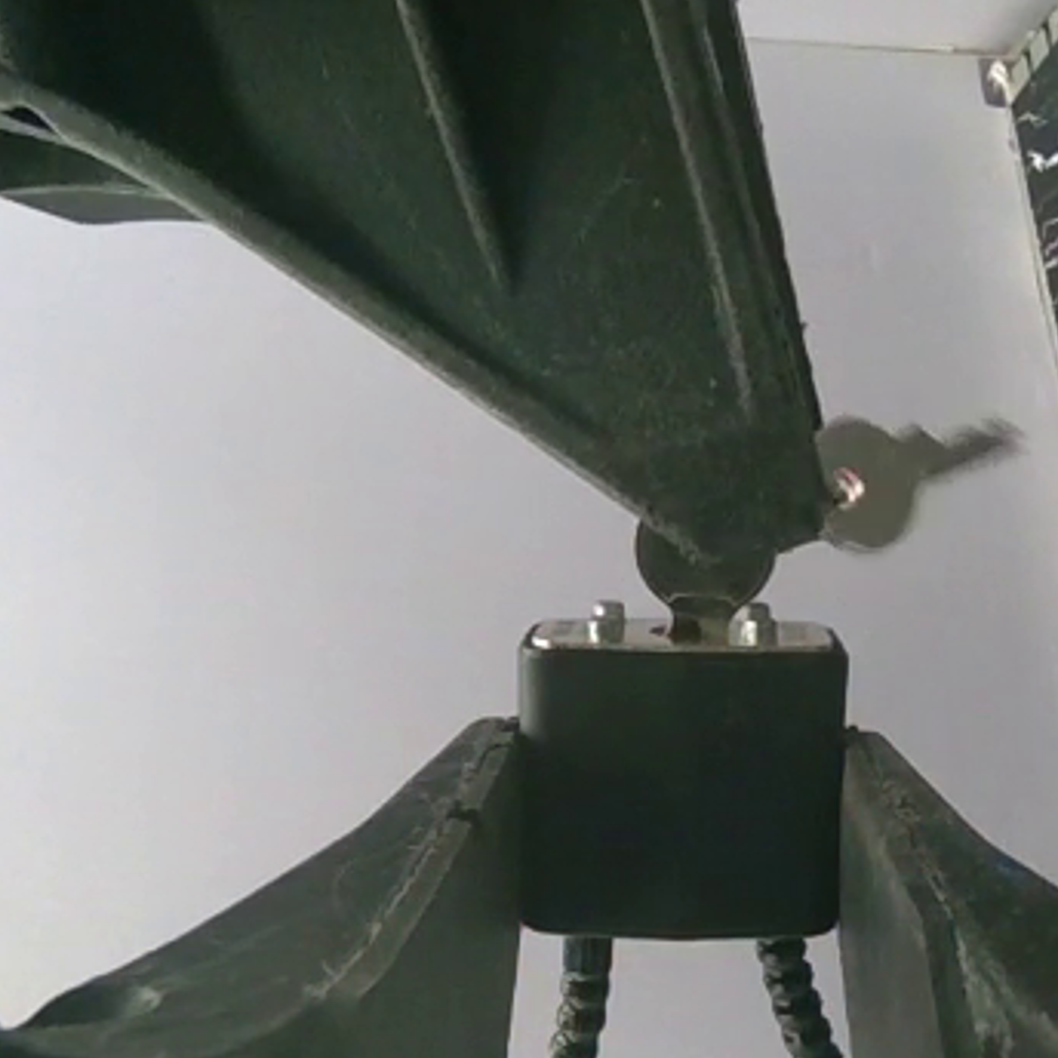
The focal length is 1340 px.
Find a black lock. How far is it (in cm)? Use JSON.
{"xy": [681, 724], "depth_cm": 13.1}
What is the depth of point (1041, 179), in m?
0.907
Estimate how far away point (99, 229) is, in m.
0.788
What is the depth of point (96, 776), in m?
0.709
